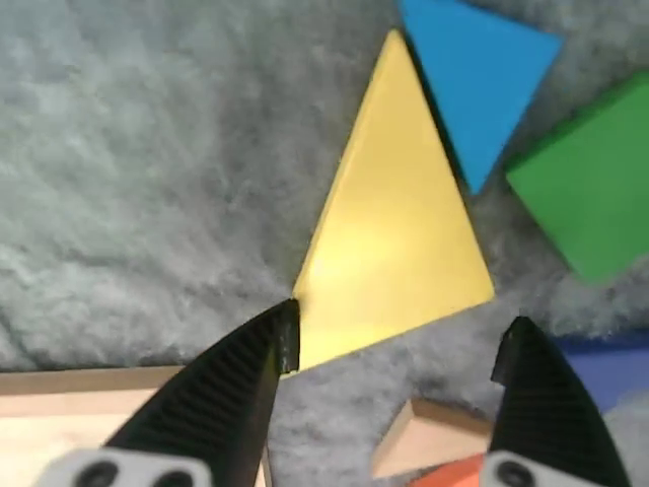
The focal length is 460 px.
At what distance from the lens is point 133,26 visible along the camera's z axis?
0.310ft

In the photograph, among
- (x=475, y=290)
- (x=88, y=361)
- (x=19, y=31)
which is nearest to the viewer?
(x=19, y=31)

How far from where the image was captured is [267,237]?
11.9 centimetres

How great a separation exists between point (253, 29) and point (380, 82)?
29 millimetres

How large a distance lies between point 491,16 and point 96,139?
89mm

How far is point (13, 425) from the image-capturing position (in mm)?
150

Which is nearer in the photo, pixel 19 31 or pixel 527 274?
pixel 19 31

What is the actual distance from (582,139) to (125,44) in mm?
99

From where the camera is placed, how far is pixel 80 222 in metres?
0.12

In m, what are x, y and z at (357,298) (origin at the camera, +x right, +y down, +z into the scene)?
(0.006, 0.014, 0.119)

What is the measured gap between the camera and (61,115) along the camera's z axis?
0.10 metres

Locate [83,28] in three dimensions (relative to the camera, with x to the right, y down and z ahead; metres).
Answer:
(-0.052, -0.044, 0.094)

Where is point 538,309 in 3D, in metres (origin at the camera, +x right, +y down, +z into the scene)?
(0.059, 0.019, 0.132)

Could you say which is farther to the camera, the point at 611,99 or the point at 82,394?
the point at 82,394

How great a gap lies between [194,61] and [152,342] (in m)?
0.08

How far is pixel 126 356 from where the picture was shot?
13.9 cm

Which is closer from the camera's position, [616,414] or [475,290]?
[475,290]

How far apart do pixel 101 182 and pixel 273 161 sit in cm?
4.2

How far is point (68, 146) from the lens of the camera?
107 millimetres

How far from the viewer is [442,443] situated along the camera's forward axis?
0.15 meters

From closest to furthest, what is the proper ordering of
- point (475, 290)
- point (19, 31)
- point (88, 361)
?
point (19, 31)
point (475, 290)
point (88, 361)

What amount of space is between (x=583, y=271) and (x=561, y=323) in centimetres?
2.7

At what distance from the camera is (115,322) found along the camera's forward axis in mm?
132
